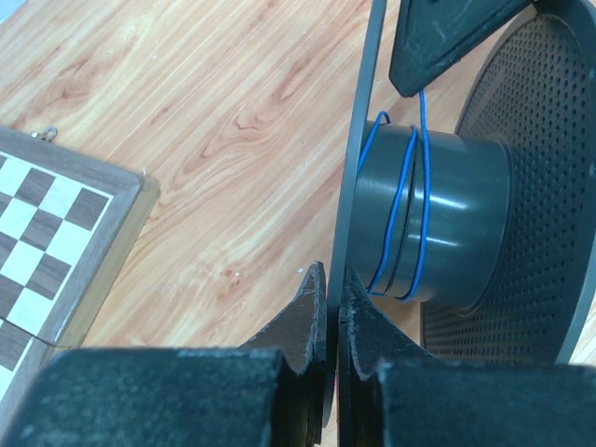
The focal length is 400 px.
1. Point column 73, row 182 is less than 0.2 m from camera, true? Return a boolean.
False
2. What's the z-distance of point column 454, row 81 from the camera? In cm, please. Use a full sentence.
The estimated depth of point column 454, row 81 from the camera is 31.8 cm.
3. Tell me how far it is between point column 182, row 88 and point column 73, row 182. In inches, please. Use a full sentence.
The 3D distance between point column 182, row 88 and point column 73, row 182 comes to 5.0 in.
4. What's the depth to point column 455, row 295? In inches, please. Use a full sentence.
Relative to the camera, point column 455, row 295 sits at a depth of 6.5 in.
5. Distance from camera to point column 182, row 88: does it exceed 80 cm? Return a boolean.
False
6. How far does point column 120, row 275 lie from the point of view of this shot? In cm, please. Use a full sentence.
From the lens, point column 120, row 275 is about 34.8 cm away.
